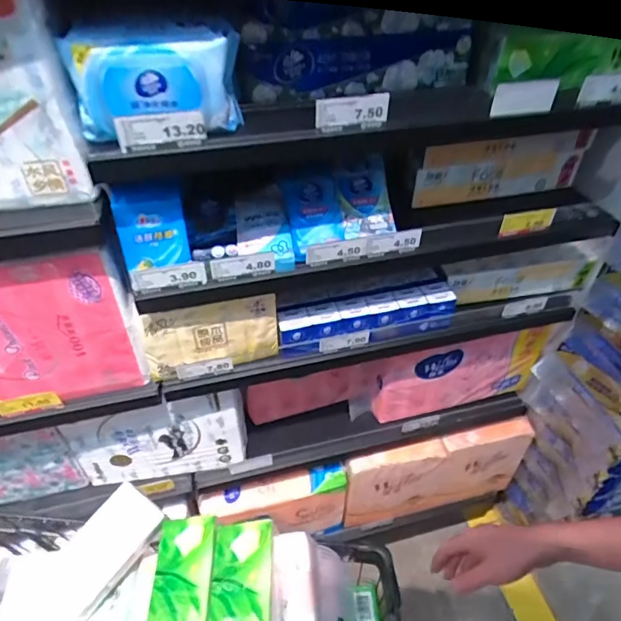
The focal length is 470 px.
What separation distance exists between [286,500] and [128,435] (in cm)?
39.9

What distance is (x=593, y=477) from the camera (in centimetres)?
100.1

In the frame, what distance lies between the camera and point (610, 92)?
2.217 feet

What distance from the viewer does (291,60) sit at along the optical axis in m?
0.628

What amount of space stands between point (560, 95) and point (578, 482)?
0.839 meters

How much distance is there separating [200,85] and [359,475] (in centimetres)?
90.4

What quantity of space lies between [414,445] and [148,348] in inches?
26.90

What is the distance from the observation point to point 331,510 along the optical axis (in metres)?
1.157

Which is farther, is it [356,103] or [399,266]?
[399,266]

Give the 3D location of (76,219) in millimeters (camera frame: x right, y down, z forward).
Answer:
(-286, -111, 578)

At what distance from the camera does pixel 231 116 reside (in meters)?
0.569

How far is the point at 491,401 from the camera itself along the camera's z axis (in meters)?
1.176

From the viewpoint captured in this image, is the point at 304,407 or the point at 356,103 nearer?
the point at 356,103

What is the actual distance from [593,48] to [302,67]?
428mm

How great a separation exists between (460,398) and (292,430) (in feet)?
1.350

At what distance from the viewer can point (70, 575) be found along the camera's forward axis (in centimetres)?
62.0

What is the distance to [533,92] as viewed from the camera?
0.621 metres

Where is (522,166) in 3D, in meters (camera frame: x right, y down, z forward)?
(0.390, -0.264, 0.869)

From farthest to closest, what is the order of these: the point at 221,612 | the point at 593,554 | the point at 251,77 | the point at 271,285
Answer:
1. the point at 271,285
2. the point at 251,77
3. the point at 221,612
4. the point at 593,554

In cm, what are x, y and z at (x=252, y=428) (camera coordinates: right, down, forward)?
(-13.5, 27.5, 110.2)

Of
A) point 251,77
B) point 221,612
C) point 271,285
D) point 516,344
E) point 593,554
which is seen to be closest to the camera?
point 593,554

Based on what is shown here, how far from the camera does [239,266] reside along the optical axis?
67.1 cm

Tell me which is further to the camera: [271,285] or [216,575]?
[271,285]
